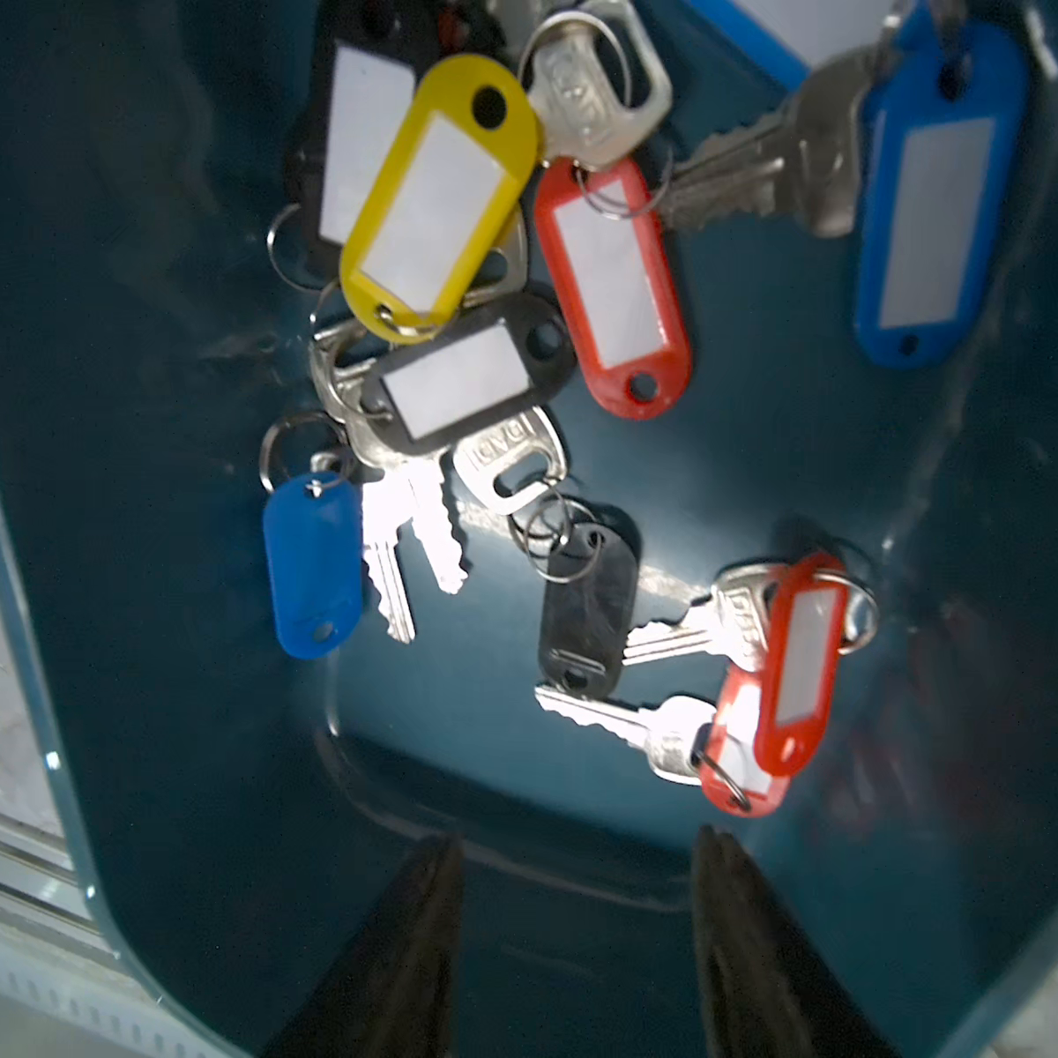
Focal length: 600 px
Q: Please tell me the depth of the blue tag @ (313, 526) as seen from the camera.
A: 14 cm.
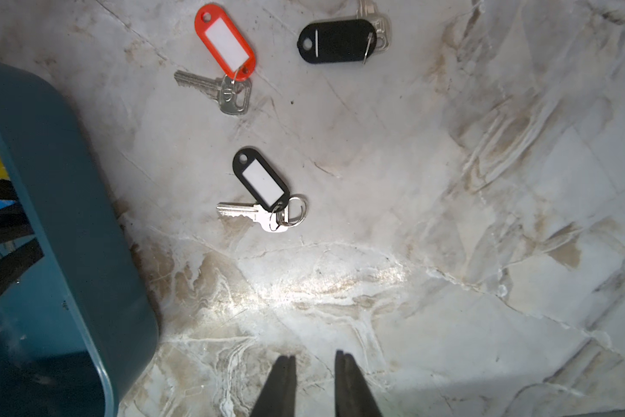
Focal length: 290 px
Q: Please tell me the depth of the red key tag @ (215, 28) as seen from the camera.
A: 18 cm.
